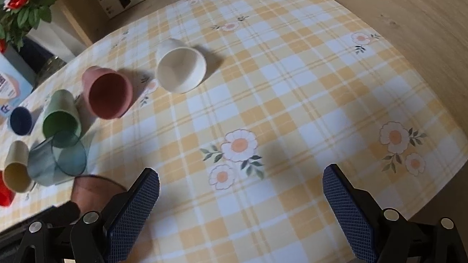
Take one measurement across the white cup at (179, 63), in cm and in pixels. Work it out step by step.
True size ≈ 6.4 cm
Opposite edges: (165, 89), (189, 46)
Size in the image = √((189 - 165)² + (89 - 46)²) = 49 px
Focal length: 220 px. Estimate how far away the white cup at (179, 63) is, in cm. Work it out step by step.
Depth = focal length × true size / size in the image = 220 × 6.4 / 49 = 28.7 cm
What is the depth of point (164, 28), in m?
0.421
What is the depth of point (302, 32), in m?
0.318
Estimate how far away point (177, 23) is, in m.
0.418
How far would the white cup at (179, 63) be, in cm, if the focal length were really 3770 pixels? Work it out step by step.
Depth = focal length × true size / size in the image = 3770 × 6.4 / 49 = 492.4 cm
